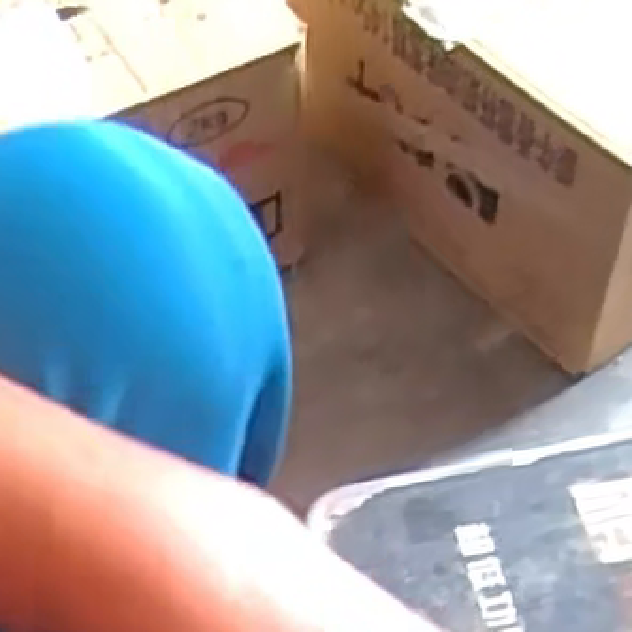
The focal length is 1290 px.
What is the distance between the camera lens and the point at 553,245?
31.94 inches

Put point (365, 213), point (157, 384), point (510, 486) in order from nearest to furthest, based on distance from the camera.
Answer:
point (157, 384) < point (510, 486) < point (365, 213)

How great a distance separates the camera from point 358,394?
2.915 feet

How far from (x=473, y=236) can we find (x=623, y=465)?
21.6 cm

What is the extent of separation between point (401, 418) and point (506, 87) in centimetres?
23.6

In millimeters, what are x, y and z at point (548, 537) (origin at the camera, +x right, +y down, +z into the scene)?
(127, 120, 692)

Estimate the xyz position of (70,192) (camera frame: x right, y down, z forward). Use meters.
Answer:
(-0.060, -0.030, 0.327)

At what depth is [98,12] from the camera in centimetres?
79.7

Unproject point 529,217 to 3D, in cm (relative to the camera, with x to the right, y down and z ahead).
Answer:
(13.5, -6.2, 81.6)

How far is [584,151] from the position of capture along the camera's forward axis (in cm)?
74.4

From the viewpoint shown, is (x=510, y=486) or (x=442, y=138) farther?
(x=442, y=138)

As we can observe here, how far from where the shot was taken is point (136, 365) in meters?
0.34

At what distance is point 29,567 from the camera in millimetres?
251

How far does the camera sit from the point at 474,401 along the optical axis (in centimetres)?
87.1

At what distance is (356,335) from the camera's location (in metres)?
0.91

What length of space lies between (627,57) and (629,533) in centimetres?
27.7

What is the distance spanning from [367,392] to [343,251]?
114mm

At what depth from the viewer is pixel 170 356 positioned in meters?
0.34

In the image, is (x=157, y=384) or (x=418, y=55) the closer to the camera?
(x=157, y=384)

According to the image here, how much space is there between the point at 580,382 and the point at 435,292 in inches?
4.72

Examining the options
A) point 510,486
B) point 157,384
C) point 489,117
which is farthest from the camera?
point 489,117

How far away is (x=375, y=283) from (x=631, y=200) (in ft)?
0.76

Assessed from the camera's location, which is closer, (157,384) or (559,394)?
(157,384)
